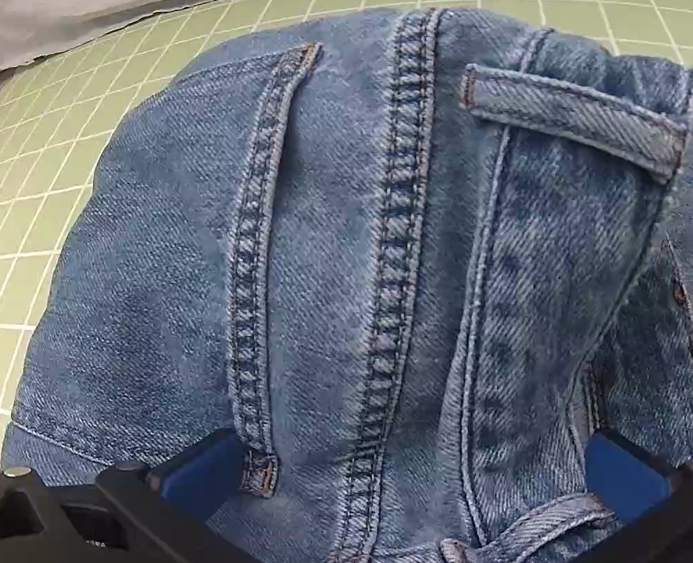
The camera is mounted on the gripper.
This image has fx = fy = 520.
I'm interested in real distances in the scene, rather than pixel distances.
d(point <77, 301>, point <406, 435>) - 0.114 m
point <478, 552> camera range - 0.118 m
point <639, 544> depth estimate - 0.061 m
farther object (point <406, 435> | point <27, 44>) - point <27, 44>
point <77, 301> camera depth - 0.156 m
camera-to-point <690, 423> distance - 0.122 m
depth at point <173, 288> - 0.143 m
